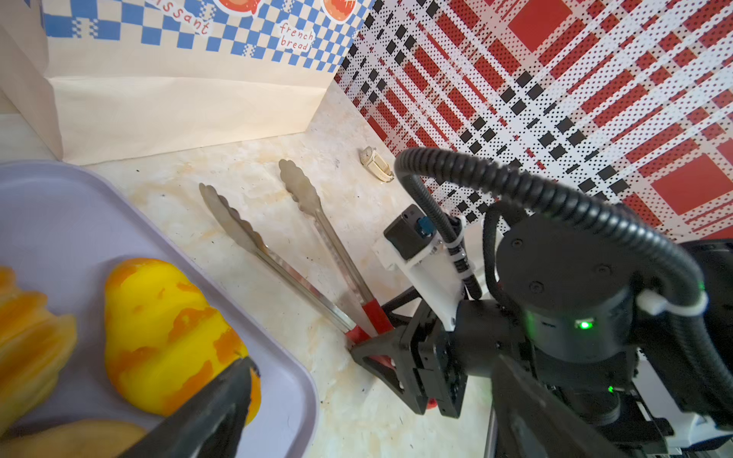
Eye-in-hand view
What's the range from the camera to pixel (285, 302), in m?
~0.247 m
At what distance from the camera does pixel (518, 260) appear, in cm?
~13.9 cm
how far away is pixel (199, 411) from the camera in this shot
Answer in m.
~0.067 m
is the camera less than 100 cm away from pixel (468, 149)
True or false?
true
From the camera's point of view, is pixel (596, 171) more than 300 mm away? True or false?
true
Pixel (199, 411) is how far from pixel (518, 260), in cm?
~14.6 cm
